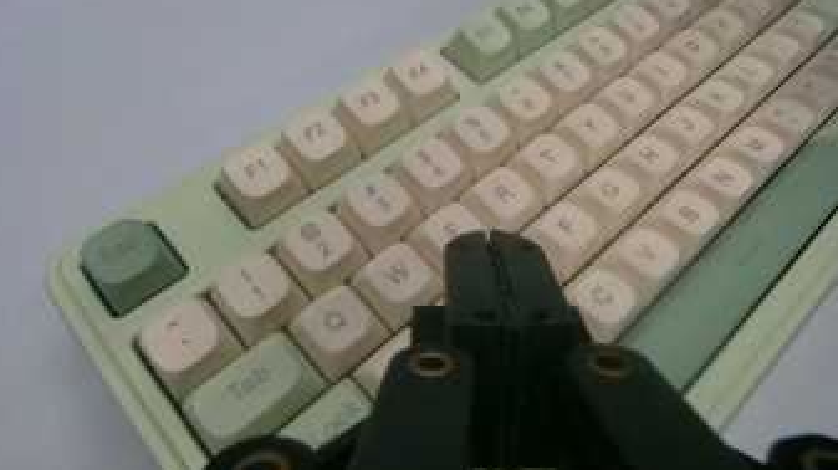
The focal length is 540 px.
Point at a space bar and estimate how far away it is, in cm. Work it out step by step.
Pixel: (685, 327)
Endpoints: (723, 232), (776, 276)
Size in the image = √((776 - 723)² + (276 - 232)²) = 69 px
Physical size ≈ 1.7 cm
Depth = focal length · physical size / size in the image = 540 · 1.7 / 69 = 13.3 cm
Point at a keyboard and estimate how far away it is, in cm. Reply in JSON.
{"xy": [680, 115], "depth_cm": 16.6}
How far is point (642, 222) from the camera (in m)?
0.148
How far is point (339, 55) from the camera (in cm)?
22.5
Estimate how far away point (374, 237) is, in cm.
13.9
